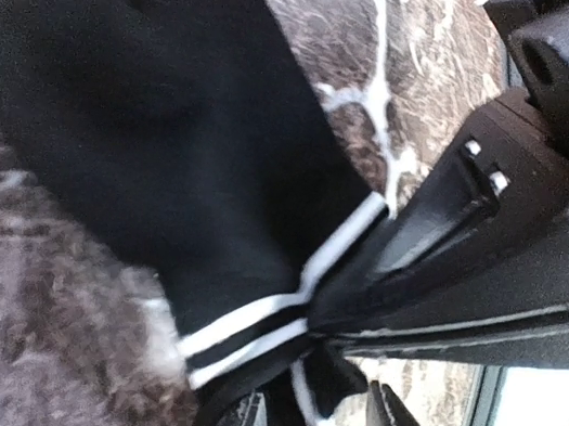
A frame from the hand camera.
To be aimed dead at the black sock at 154,128, I should move in my camera view up.
Relative to my fingers, the black sock at 154,128 is on my left.
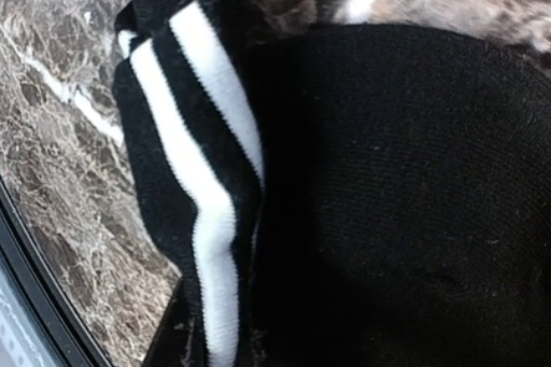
Relative to my fingers, the black sock at 429,220 is on my right.
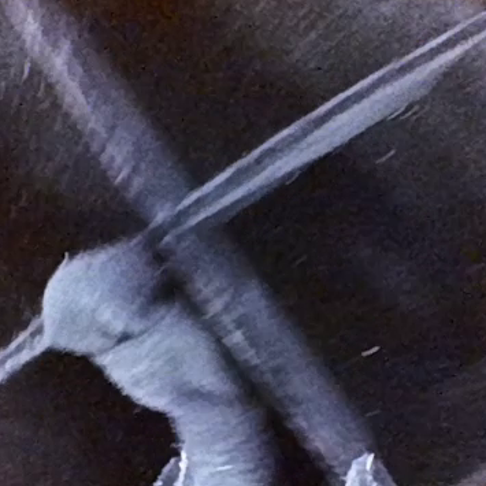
Relative to my fingers, the black sock at 141,334 is on my left.
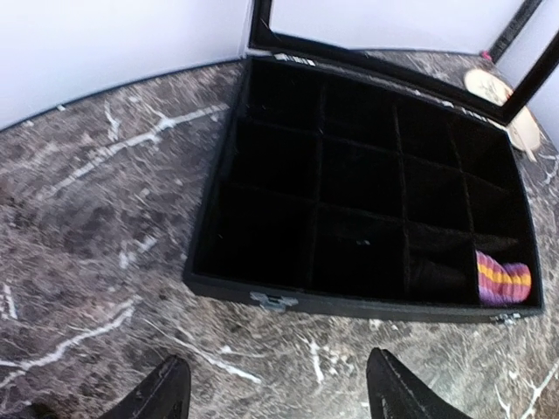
Relative to my fingers, the striped sock at 504,281 is on my right.
